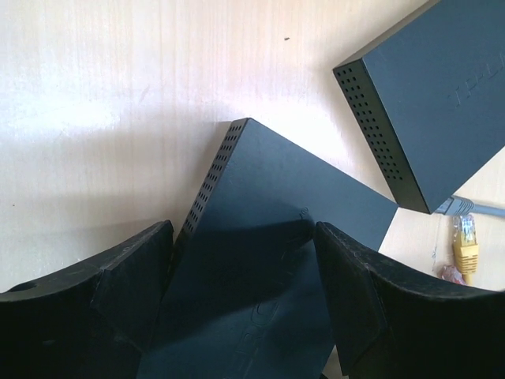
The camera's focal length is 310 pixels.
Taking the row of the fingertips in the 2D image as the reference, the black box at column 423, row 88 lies above it.
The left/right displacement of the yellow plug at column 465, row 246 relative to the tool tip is 15.7 cm to the right.
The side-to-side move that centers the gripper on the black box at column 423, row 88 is 9.6 cm to the right.
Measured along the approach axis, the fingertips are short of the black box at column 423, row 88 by 6.5 cm.
